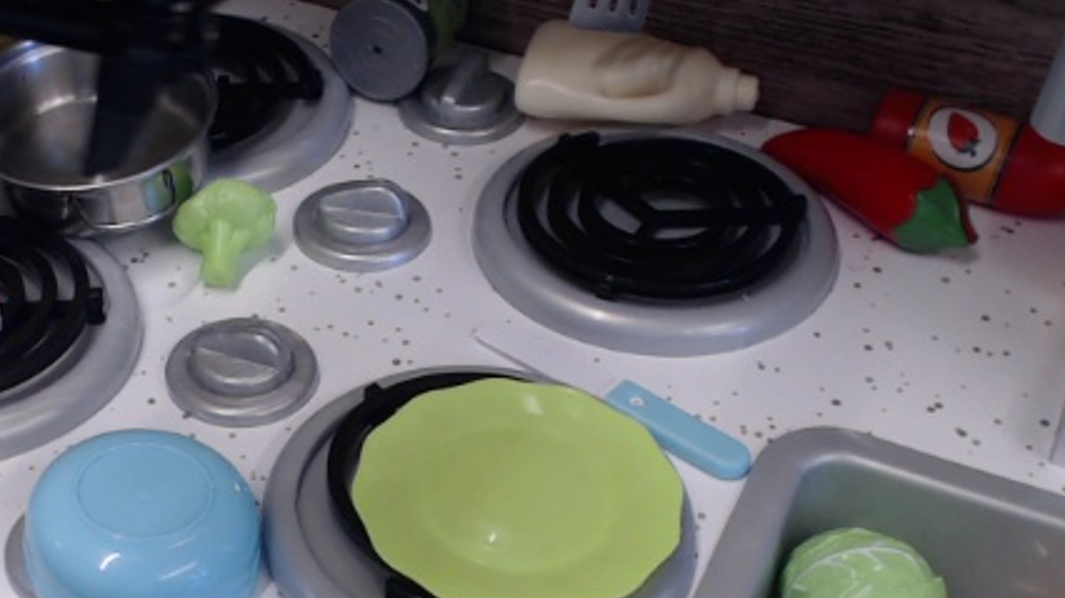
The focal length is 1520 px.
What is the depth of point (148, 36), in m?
0.387
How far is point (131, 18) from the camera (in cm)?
38.5
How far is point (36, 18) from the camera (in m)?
0.388
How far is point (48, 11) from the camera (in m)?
0.389
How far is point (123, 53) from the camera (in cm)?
38.5
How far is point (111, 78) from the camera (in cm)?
39.1
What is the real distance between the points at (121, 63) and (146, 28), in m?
0.011
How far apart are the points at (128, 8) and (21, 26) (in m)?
0.029
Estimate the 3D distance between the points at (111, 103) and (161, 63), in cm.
1.7
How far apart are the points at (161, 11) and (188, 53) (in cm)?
1.3
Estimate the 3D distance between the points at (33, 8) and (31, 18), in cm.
0.3
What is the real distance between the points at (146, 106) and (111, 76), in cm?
1.3
